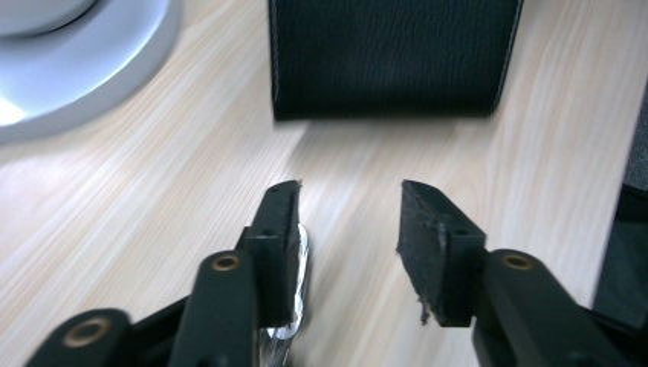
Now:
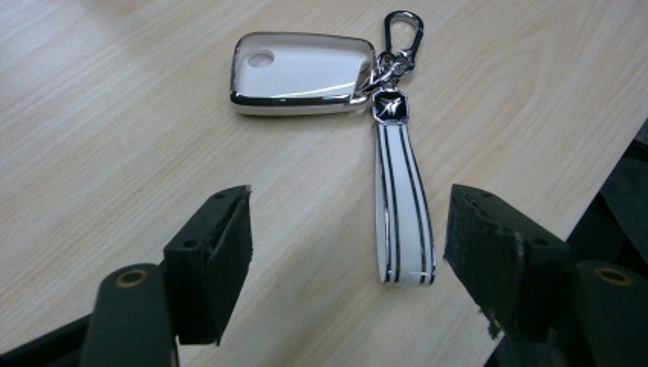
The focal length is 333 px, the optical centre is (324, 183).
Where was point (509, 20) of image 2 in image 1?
hidden
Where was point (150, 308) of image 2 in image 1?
on the gripper
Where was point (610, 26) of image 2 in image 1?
[524, 165]
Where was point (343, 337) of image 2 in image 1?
out of view
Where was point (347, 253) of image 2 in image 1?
out of view
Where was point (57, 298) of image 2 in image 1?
out of view
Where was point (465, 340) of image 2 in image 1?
out of view
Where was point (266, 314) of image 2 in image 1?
out of view
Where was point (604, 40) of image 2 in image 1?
[521, 186]
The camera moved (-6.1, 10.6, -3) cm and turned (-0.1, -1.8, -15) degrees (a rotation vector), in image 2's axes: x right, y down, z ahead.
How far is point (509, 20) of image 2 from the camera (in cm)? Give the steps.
In image 1: hidden, so can't triangulate
Estimated depth ≈ 18.8 cm
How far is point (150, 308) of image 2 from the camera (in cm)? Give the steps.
In image 1: it moves with the camera, so can't triangulate
Estimated depth ≈ 5.7 cm
